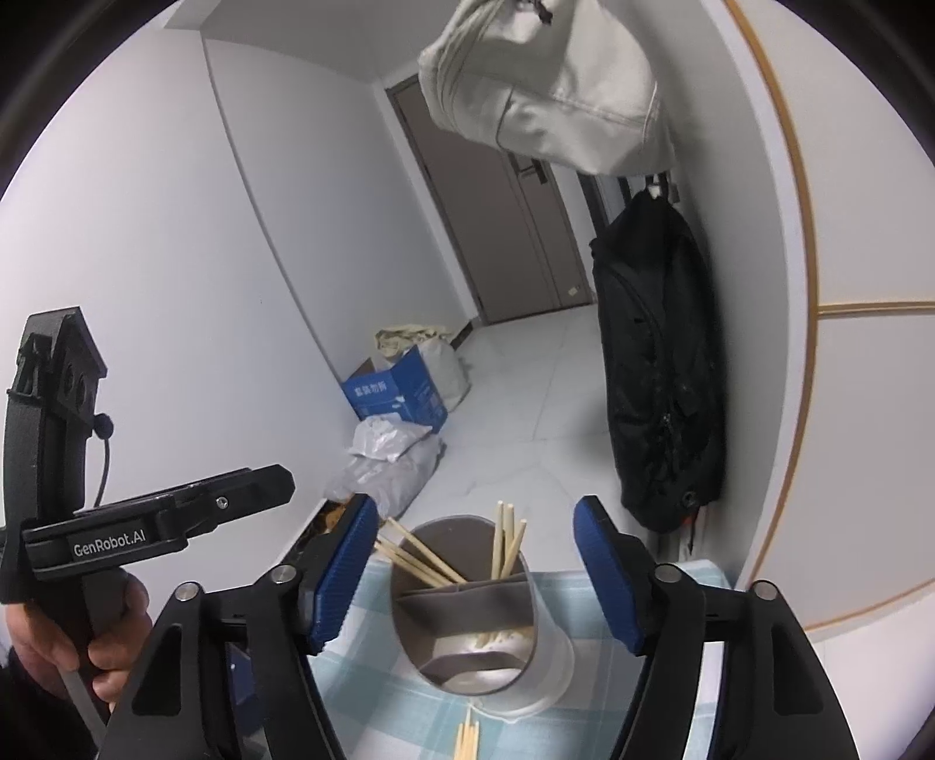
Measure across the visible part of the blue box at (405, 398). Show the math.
Real size: about 34.7 cm
Opposite edges: (361, 418), (434, 385)
Size in the image = sqrt((434 - 361)^2 + (418 - 385)^2) = 80 px
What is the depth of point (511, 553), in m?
0.221
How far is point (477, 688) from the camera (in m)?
0.198
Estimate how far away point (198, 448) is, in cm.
86.8
